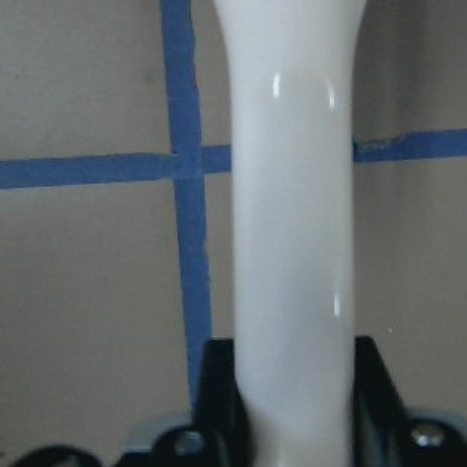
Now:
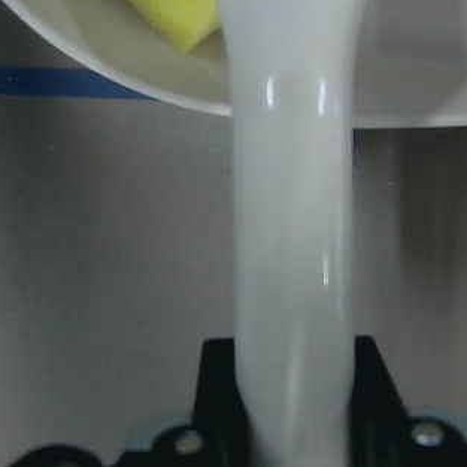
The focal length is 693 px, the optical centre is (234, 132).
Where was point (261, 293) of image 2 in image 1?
moved
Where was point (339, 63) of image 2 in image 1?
moved
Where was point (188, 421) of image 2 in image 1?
on the gripper
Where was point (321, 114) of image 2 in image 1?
moved
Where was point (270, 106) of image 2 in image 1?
moved
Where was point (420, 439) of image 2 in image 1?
on the gripper
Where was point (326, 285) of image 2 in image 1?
moved
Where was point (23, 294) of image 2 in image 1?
out of view
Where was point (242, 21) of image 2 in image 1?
moved
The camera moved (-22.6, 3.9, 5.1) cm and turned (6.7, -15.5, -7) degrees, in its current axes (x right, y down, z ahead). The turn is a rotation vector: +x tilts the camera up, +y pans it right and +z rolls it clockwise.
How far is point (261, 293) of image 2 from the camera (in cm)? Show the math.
Same point in image 1: it moved, so can't triangulate
Estimated depth ≈ 13.0 cm
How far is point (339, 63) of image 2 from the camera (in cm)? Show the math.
Same point in image 1: it moved, so can't triangulate
Estimated depth ≈ 12.5 cm
